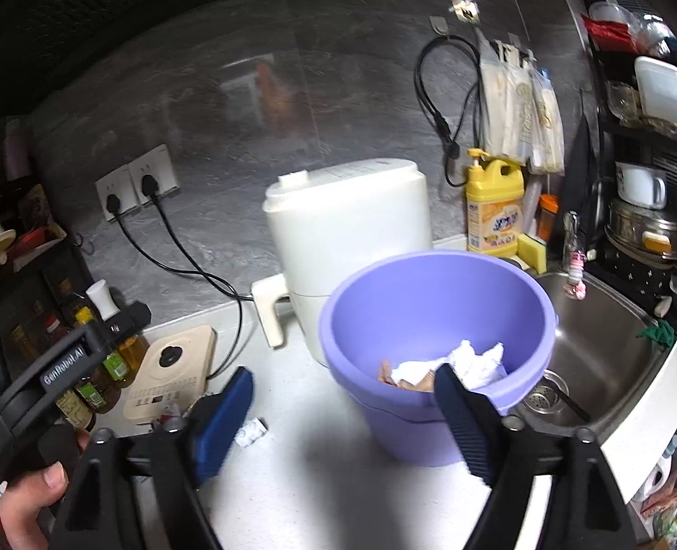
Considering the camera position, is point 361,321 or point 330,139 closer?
point 361,321

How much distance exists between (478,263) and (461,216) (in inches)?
14.08

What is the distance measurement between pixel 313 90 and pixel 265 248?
0.310 metres

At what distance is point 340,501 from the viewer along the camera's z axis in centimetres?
22.0

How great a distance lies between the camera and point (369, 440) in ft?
0.936

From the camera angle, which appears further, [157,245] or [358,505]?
[157,245]

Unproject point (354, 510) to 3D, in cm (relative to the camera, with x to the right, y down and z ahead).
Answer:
(1.6, 23.6, 20.9)

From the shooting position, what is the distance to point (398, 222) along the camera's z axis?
300 millimetres

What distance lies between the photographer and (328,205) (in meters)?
0.277

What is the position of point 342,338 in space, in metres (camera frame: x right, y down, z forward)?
(0.003, 0.056, 0.241)

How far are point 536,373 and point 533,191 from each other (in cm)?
58.8

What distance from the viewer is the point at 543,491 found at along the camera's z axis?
0.158 m

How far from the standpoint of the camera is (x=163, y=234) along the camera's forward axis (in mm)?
459

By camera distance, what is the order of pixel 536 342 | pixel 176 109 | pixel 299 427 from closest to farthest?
pixel 536 342, pixel 299 427, pixel 176 109

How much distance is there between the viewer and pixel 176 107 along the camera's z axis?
370 millimetres

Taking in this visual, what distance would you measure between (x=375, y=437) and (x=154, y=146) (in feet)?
1.876

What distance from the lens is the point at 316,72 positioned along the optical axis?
0.402 meters

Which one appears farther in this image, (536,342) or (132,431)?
(132,431)

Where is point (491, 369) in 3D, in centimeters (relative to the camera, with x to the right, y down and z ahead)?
(13.6, 8.2, 21.2)

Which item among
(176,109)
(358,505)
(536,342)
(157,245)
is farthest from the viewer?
(157,245)

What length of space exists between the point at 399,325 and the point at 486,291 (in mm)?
109

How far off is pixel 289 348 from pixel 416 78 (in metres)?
0.562

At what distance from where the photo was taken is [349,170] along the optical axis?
1.185ft
